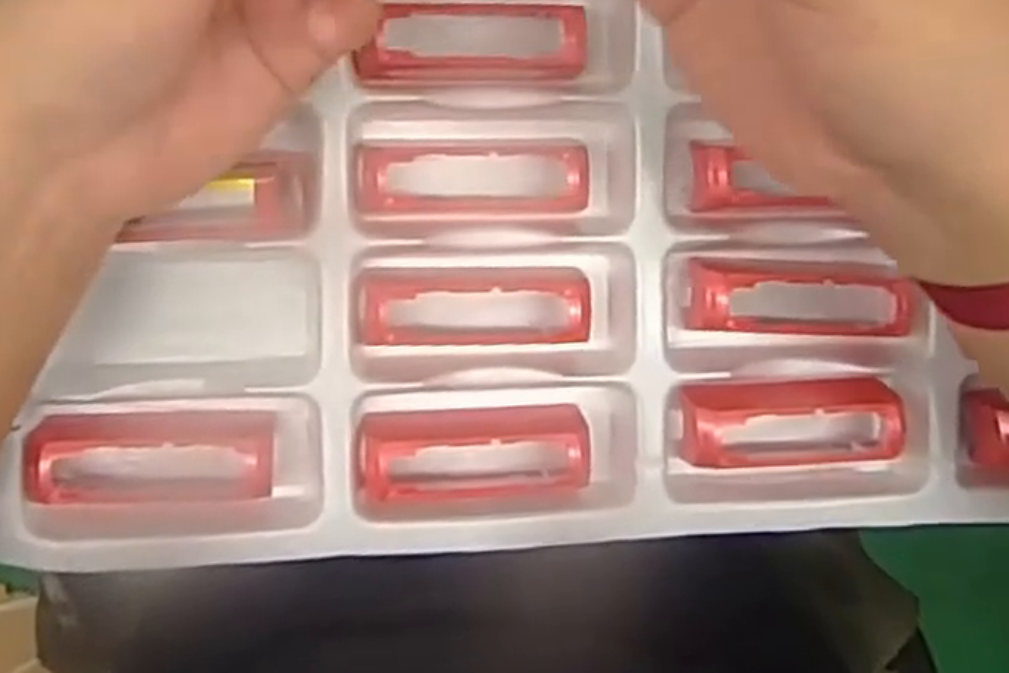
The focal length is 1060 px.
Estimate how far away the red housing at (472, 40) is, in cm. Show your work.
Edges: (359, 54), (588, 53)
Real size ≈ 8.0 cm
Size in pixels = sqrt((588 - 359)^2 + (54 - 53)^2) = 229 px
Depth = focal length * real size / size in pixels = 1060 * 8.0 / 229 = 37.0 cm
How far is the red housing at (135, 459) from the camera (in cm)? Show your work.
Edges: (22, 464), (276, 453)
Real size ≈ 8.6 cm
Size in pixels = sqrt((276 - 22)^2 + (464 - 453)^2) = 254 px
Depth = focal length * real size / size in pixels = 1060 * 8.6 / 254 = 35.9 cm
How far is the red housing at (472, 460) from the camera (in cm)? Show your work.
Edges: (354, 466), (591, 455)
Real size ≈ 8.3 cm
Size in pixels = sqrt((591 - 354)^2 + (466 - 455)^2) = 237 px
Depth = focal length * real size / size in pixels = 1060 * 8.3 / 237 = 37.1 cm
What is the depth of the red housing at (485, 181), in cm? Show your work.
Edges: (352, 184), (590, 177)
Real size ≈ 8.2 cm
Size in pixels = sqrt((590 - 352)^2 + (184 - 177)^2) = 238 px
Depth = focal length * real size / size in pixels = 1060 * 8.2 / 238 = 36.5 cm
